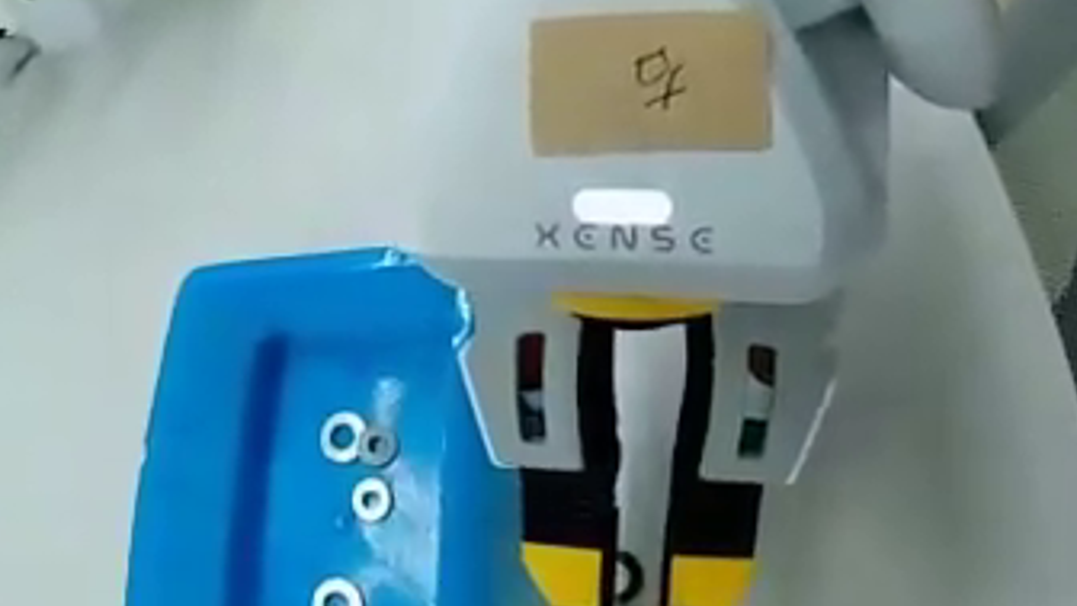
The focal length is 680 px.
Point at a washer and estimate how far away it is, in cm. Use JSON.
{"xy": [334, 601], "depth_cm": 21.1}
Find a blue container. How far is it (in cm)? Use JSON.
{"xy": [286, 344], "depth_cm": 25.7}
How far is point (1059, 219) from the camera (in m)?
0.302
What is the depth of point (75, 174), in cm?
33.0
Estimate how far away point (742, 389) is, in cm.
14.6
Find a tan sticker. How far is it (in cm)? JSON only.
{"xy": [626, 81], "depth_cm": 6.5}
